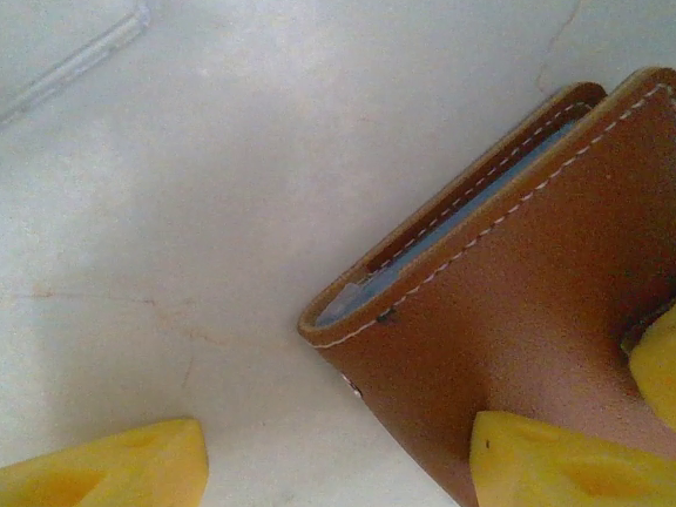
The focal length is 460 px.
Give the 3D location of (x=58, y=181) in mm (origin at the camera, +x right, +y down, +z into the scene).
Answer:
(-45, -12, 73)

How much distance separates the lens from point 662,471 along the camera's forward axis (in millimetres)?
65

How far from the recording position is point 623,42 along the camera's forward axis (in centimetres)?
9.5

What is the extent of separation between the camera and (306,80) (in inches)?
3.14

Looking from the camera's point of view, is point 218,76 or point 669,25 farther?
point 669,25

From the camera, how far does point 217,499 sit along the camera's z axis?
9.4 centimetres

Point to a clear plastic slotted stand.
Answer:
(39, 53)

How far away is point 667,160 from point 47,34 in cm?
10.3

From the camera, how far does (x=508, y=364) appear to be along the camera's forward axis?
86 mm

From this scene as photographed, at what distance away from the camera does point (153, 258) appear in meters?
0.080

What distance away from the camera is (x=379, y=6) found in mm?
80

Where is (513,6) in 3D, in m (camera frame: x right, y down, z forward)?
(0.032, -0.046, 0.087)

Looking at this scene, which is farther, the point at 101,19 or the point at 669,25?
the point at 669,25

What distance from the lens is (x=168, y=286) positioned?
0.267 ft

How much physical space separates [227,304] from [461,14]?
0.068 meters

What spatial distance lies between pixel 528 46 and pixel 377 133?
0.034 metres

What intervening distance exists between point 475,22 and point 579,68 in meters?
0.025
